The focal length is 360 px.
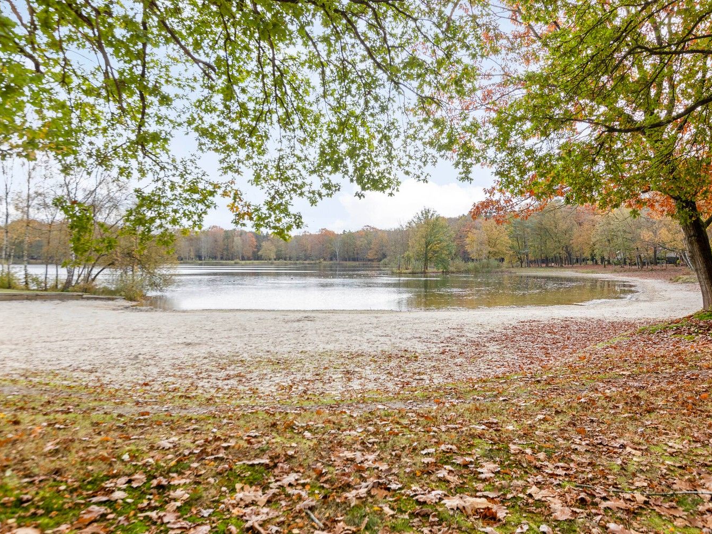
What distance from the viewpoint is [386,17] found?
723cm

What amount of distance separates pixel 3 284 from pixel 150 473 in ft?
91.3

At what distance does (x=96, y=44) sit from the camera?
5.48 metres

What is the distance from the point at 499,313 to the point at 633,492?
54.0 feet

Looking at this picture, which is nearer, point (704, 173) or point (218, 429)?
point (218, 429)

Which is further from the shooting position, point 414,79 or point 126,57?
point 414,79

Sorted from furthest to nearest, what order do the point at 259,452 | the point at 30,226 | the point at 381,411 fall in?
the point at 30,226
the point at 381,411
the point at 259,452

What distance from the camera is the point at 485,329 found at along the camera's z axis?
13.6 m

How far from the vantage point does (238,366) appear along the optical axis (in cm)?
885

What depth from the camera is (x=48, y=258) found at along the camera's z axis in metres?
25.9

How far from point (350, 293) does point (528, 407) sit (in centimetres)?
2598

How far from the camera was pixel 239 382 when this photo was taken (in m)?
7.47

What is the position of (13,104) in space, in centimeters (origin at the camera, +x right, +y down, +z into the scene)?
(-384, -182, 416)

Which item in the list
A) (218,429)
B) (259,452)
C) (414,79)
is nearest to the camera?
(259,452)

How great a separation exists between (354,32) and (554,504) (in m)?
7.35

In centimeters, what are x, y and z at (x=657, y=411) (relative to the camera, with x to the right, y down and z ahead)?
(404, 194, 476)

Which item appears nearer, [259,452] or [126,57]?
[259,452]

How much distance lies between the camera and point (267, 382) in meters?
7.51

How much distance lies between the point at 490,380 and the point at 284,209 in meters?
5.35

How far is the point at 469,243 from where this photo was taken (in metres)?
74.6

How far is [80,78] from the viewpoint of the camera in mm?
6047

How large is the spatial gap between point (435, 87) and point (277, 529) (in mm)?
8017

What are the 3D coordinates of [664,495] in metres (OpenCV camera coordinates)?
(2.59, 1.92, 2.98)
